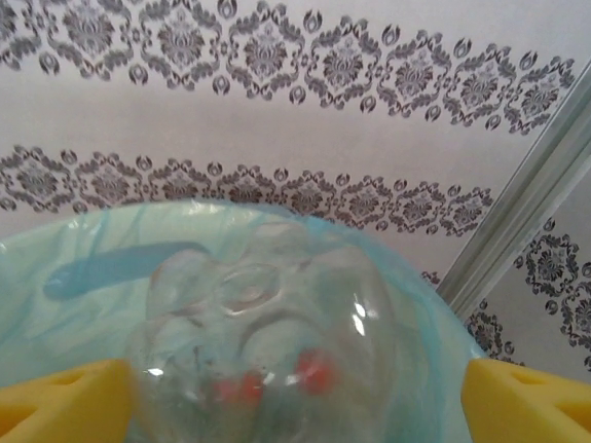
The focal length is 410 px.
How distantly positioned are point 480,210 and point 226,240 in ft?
1.03

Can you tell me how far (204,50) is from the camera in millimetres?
290

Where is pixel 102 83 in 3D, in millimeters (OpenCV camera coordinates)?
(-142, -101, 296)

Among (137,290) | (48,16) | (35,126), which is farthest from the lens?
(35,126)

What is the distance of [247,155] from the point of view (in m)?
0.35

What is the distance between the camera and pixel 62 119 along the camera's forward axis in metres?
0.31

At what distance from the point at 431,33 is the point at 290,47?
0.348 feet

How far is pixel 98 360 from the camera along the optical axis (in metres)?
0.25

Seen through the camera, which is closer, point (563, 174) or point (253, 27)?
point (253, 27)

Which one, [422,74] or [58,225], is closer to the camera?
[58,225]

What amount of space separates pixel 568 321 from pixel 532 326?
44mm

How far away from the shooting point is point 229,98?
31.6cm

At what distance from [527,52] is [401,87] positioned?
0.337 ft

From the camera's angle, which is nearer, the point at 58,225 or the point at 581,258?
the point at 58,225

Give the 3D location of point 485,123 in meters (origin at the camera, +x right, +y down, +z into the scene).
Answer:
(0.170, -0.087, 0.360)

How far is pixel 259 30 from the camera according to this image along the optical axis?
0.936 ft

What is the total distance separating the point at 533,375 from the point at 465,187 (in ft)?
1.18

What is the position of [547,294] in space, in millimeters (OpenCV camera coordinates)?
(250, 73, 397)

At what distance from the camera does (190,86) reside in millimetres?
307

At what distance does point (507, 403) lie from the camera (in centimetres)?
7.5

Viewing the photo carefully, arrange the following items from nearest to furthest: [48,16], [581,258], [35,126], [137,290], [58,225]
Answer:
[58,225] → [137,290] → [48,16] → [35,126] → [581,258]

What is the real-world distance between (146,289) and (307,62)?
0.20m

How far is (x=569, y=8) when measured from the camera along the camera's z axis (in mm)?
299
